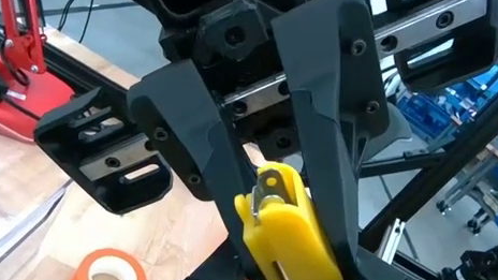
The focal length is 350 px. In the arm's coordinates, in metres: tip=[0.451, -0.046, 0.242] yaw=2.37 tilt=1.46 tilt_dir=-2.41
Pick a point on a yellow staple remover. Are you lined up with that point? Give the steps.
Yellow staple remover: at (289, 245)
Going straight down, the gripper lands at: (285, 244)
Offset right in the image: about -0.013 m
Offset up in the image: about -0.028 m
Image right, in the arm's axes = (cos(yaw), sin(yaw)) = (cos(2.37), sin(2.37)) = (-0.717, 0.697)
Image up, in the arm's axes = (-sin(yaw), cos(yaw)) = (-0.697, -0.717)
Move = offset right * image right + offset up * image up = -0.013 * (-0.717, 0.697) + (-0.028) * (-0.697, -0.717) = (0.029, 0.011) m
Goal = tip + move = (0.451, -0.046) + (0.029, 0.011) = (0.480, -0.035) m
Distance to move = sqrt(0.029^2 + 0.011^2) = 0.031 m
Lined up (within 0.02 m)? 0.031 >= 0.02, so no
